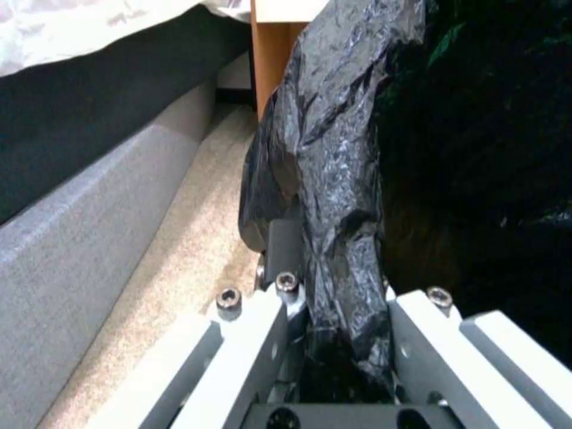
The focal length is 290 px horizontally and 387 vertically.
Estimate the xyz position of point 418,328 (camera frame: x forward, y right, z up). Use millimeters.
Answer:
(77, 35, -23)

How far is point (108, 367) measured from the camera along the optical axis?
0.42 meters

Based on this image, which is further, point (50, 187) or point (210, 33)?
point (210, 33)

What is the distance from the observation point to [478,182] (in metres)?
0.19

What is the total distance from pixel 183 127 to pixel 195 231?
0.23 meters

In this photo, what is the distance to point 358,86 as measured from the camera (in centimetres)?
9.9

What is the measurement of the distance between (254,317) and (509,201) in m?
0.19

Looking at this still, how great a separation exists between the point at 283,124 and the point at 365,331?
0.06 meters

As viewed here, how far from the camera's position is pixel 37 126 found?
351 millimetres

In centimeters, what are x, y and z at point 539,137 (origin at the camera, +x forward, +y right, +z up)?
(16.8, 14.8, 3.3)

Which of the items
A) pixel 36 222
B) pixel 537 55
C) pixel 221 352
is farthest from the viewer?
pixel 36 222

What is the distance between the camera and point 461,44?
0.13 meters

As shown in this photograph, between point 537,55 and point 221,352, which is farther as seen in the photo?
point 537,55

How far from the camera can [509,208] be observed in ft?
0.63

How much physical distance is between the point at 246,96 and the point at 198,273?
750 millimetres

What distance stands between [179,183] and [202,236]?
0.527 feet

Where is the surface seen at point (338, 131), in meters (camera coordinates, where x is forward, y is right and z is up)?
(0.098, 0.018, 0.021)

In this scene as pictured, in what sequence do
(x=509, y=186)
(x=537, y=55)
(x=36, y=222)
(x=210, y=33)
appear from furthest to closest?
(x=210, y=33)
(x=36, y=222)
(x=509, y=186)
(x=537, y=55)

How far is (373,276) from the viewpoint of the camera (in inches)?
3.43

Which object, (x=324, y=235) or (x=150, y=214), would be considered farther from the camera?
(x=150, y=214)

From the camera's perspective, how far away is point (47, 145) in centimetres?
36.8

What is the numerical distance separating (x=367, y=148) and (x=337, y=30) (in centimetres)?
3.9

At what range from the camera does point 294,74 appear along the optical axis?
0.12m
